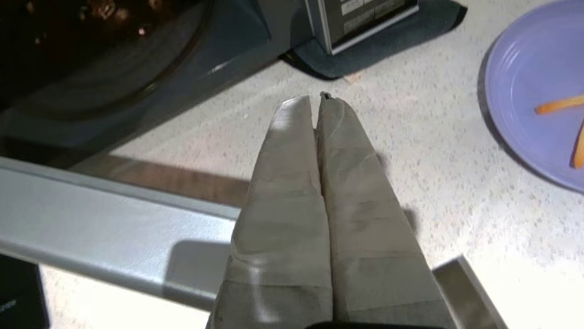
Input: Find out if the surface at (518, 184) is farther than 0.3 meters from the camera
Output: Yes
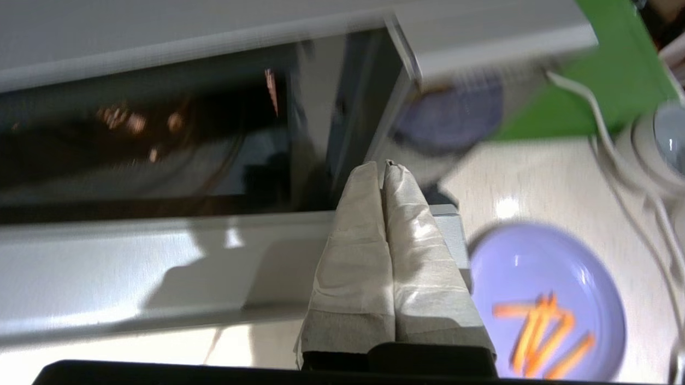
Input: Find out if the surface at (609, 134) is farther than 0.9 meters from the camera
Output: No
